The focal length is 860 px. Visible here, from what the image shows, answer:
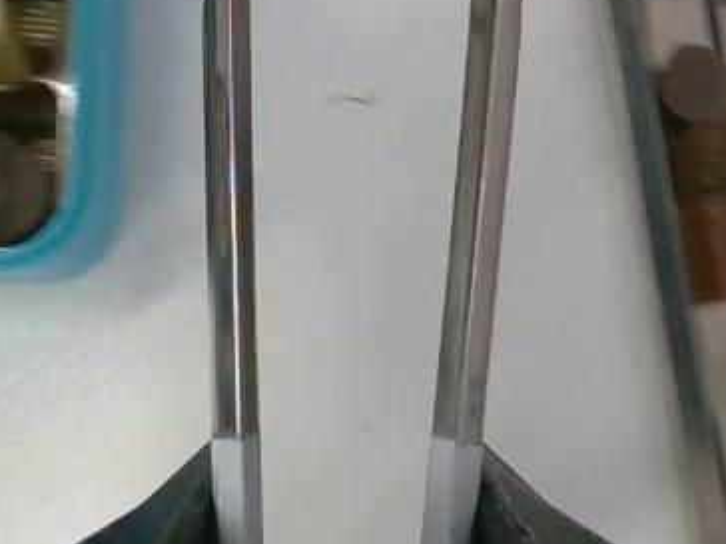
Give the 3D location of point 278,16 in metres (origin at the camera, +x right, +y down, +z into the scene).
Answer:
(-0.027, -0.080, 0.282)

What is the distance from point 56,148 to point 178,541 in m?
0.183

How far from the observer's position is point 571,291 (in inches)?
11.32

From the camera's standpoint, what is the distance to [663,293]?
288 millimetres

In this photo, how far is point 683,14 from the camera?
0.299 m

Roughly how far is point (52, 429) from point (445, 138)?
155 millimetres

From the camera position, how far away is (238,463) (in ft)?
0.401

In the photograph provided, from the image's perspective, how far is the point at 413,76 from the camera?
0.940 ft

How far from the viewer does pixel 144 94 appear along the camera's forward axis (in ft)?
0.902

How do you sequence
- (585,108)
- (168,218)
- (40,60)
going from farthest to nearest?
(585,108), (168,218), (40,60)

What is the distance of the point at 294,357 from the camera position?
274mm

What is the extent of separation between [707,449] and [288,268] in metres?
0.151

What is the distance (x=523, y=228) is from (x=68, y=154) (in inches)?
5.75

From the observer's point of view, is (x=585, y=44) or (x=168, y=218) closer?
(x=168, y=218)

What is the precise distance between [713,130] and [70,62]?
0.195 meters

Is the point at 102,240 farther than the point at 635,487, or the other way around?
the point at 635,487

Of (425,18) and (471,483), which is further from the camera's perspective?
(425,18)

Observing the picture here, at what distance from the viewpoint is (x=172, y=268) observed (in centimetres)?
27.1

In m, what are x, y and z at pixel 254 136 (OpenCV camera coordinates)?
(-0.034, -0.042, 0.278)

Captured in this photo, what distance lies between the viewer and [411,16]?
28.8 cm

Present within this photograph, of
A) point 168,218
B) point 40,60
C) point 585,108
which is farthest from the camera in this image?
point 585,108

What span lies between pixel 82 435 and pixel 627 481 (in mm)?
178

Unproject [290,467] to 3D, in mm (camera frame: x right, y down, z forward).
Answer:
(-23, 63, 271)
